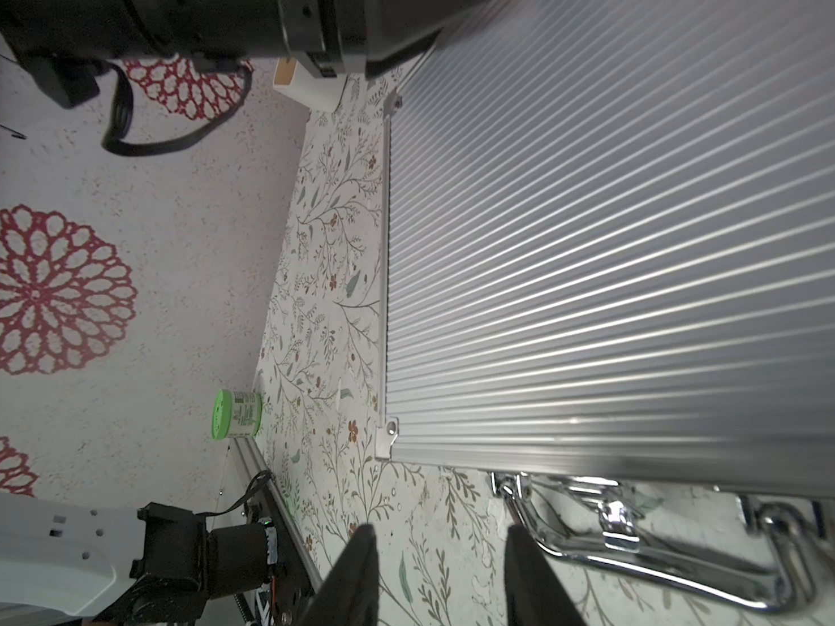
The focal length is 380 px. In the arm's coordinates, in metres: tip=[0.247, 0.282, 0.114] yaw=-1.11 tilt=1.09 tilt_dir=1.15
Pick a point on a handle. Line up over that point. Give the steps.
Handle: at (707, 573)
Going straight down, the gripper lands at: (633, 514)
Error right in the picture: about 0.024 m
Error up in the picture: about -0.015 m
Picture right, in the arm's axes = (cos(yaw), sin(yaw)) = (cos(-1.11), sin(-1.11)) = (0.445, -0.896)
Picture up, in the arm's axes = (-sin(yaw), cos(yaw)) = (0.896, 0.445)
Move = error right * picture right + error up * picture up = 0.024 * (0.445, -0.896) + (-0.015) * (0.896, 0.445) = (-0.003, -0.028) m
New position = tip + move = (0.247, 0.282) + (-0.003, -0.028) = (0.244, 0.254) m
Length of the move = sqrt((-0.003)^2 + (-0.028)^2) = 0.028 m
Lined up before the move (within 0.02 m)? 0.028 >= 0.02, so no
